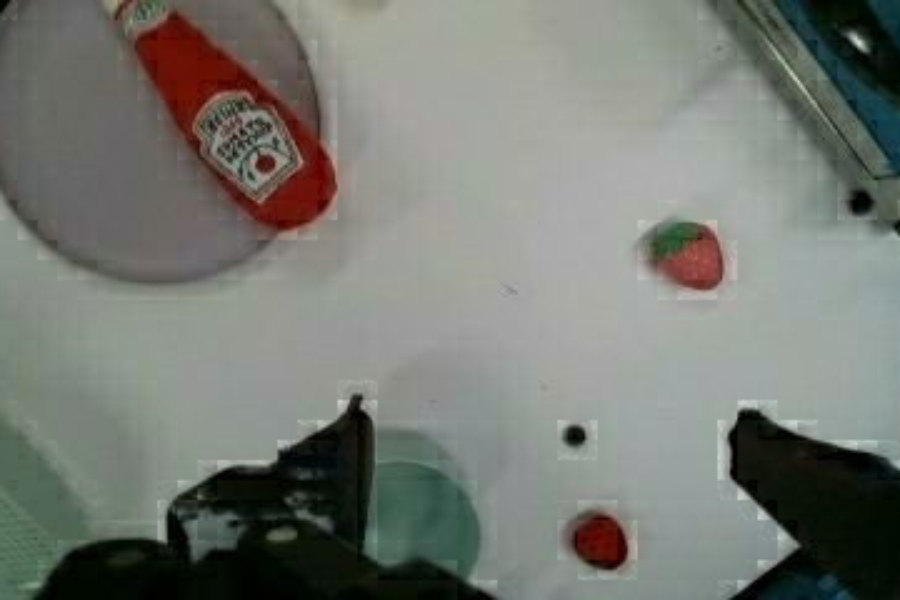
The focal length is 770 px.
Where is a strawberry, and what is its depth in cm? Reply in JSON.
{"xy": [598, 541], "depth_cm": 55.2}
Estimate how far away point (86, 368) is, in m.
0.55
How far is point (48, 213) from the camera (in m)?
0.52
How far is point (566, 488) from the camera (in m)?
0.56
